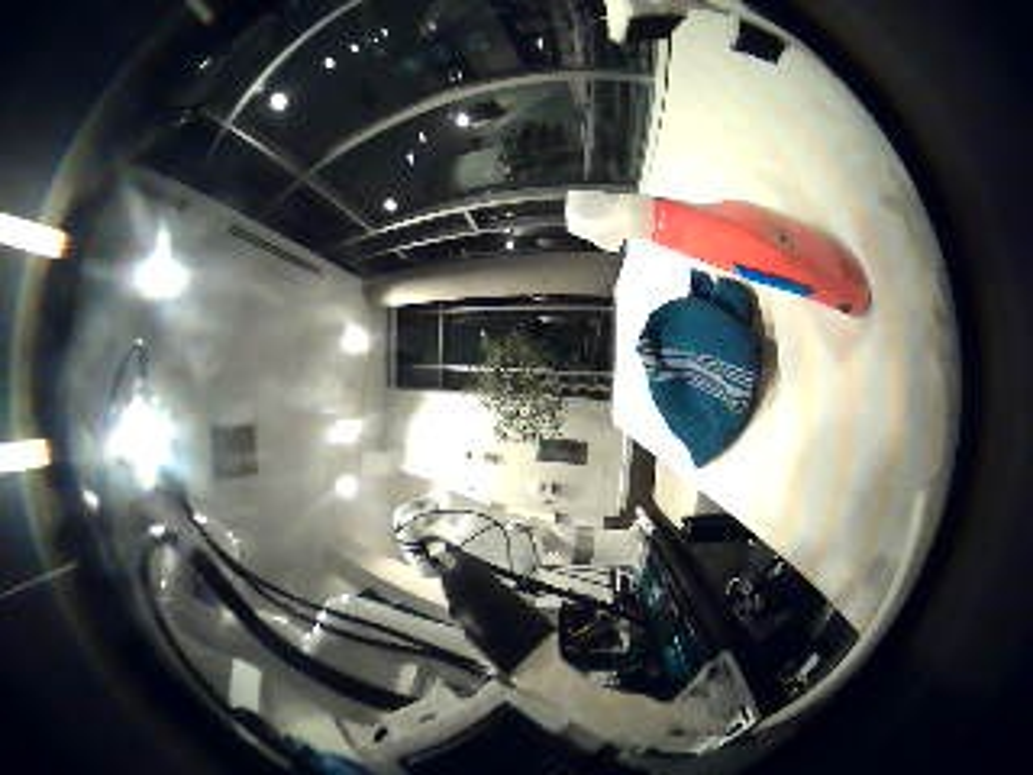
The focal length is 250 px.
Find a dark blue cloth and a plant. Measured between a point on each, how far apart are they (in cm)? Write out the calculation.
Dark blue cloth: at (702, 340), depth ≈ 28.0 cm
Plant: at (518, 382), depth ≈ 261.6 cm
Gap in the image plane ≈ 24.7 cm
Depth gap = 261.6 - 28.0 = 233.6 cm
Distance = √(gap in the image plane² + depth gap²) = √(24.7² + 233.6²) = 234.9 cm
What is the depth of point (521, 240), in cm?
328.8
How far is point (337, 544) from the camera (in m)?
2.644
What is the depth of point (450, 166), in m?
2.081
